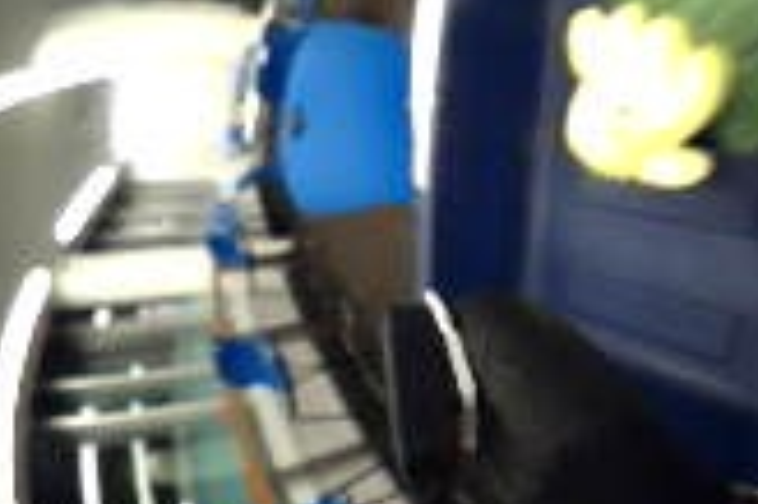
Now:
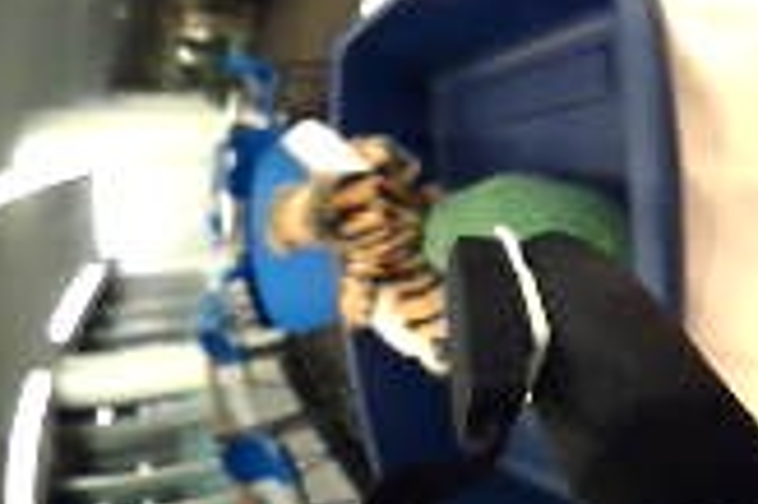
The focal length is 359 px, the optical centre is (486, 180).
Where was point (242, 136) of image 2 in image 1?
[276, 37]
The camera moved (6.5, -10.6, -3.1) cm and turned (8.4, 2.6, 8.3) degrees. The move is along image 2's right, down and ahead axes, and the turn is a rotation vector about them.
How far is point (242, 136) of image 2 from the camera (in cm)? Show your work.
Match in image 1: (276, 37)
Lens distortion: too large to triangulate
Depth ≈ 157.9 cm
